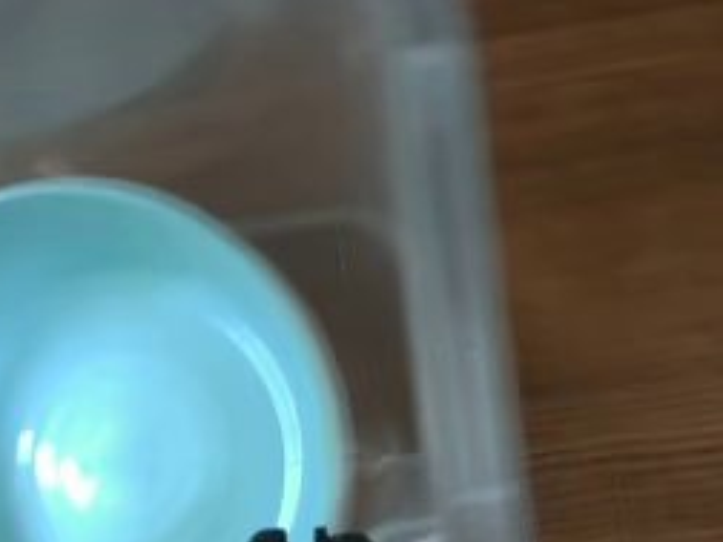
How far does point (276, 101) lie from the point of view of this shot, in inches? Tell me briefly. Point (276, 101) appears at a camera distance of 10.5 inches.
What is the depth value of point (681, 12), in inches? Tell me briefly. Measured from the camera, point (681, 12) is 10.1 inches away.
What distance is point (236, 32) from the camera at, in inches? Tell me briefly. The distance between the lens and point (236, 32) is 10.7 inches.
